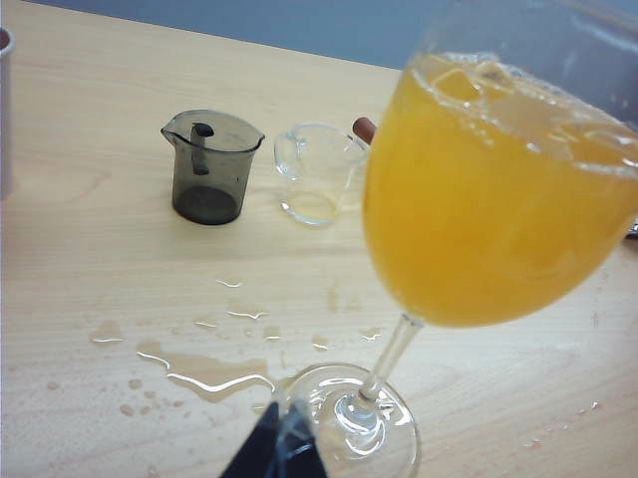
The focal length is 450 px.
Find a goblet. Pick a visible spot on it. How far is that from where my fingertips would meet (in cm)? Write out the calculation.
Where the fingertips would meet: at (283, 421), depth ≈ 9.5 cm
Goblet: at (488, 190), depth ≈ 10.4 cm
Forward = object depth - fingertip depth = 10.4 - 9.5 = 0.9 cm
Right of the fingertips ≈ 4.6 cm
Down from the fingertips ≈ -4.9 cm
Distance = sqrt(forward^2 + right^2 + down^2) = sqrt(0.9^2 + 4.6^2 + (-4.9)^2) = 6.8 cm
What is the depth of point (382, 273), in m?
0.141
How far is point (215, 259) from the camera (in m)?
0.296
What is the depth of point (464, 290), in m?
0.125
